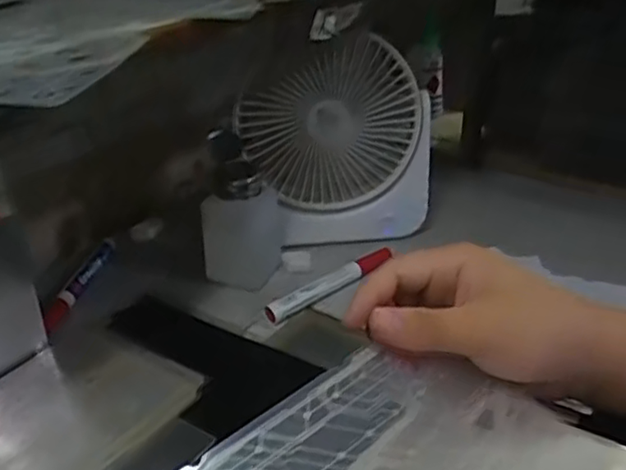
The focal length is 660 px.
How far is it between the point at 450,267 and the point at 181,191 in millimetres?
509

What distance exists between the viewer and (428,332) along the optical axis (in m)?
0.334

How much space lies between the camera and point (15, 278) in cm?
46.3

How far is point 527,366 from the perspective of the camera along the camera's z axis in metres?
0.339

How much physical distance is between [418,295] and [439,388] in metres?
0.054

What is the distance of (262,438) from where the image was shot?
0.957ft

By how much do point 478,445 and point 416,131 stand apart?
34.0cm

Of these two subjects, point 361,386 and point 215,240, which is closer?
point 361,386

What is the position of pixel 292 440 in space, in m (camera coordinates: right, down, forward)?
(-0.009, 0.092, 0.294)

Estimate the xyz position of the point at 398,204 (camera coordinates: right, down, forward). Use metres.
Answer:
(0.082, -0.030, 0.638)

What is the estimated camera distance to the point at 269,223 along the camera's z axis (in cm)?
59.7

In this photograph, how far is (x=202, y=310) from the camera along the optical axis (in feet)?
1.816

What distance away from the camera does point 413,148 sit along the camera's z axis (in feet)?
1.960

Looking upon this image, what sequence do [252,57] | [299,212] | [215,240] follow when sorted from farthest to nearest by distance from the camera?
[299,212] → [215,240] → [252,57]

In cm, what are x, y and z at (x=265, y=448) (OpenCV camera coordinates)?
(-2.1, 9.4, 28.9)

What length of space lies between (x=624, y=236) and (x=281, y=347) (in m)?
0.417

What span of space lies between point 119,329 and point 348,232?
236 millimetres

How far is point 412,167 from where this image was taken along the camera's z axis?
616 millimetres

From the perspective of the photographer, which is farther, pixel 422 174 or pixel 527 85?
pixel 527 85

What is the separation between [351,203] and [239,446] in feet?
1.189

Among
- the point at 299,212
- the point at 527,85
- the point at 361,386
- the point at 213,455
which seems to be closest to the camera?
the point at 213,455

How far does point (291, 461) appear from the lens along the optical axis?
28.7 cm

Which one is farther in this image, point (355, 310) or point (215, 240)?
point (215, 240)
